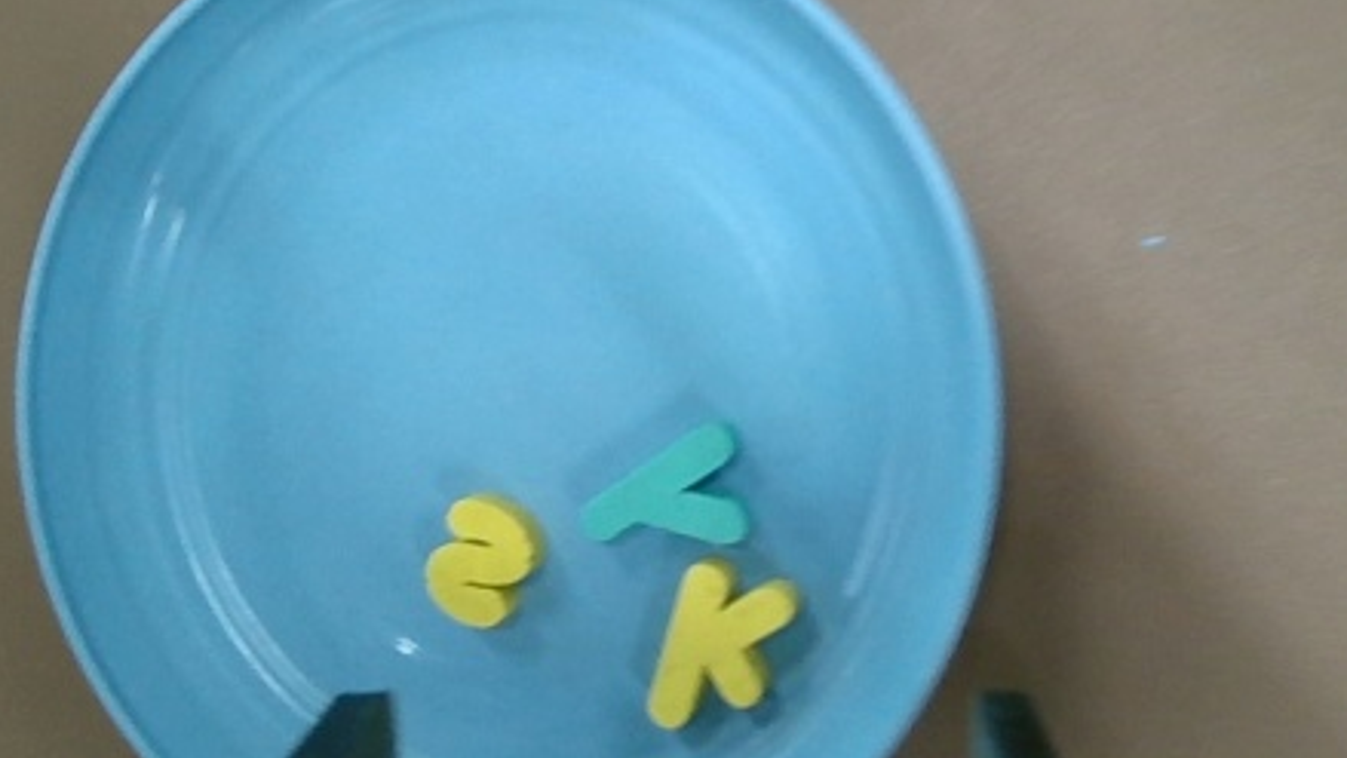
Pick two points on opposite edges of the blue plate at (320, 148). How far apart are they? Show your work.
True size ≈ 19.6 cm
Edges: (74, 154), (950, 655)
Apparent size = sqrt((950 - 74)^2 + (655 - 154)^2) = 1009 px
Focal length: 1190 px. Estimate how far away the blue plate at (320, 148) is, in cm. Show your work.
Distance = focal length * true size / apparent size = 1190 * 19.6 / 1009 = 23.1 cm
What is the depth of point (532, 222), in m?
0.24
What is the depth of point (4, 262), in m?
0.27
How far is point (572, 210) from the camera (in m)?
0.24
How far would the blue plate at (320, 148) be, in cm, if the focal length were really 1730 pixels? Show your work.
Distance = focal length * true size / apparent size = 1730 * 19.6 / 1009 = 33.6 cm
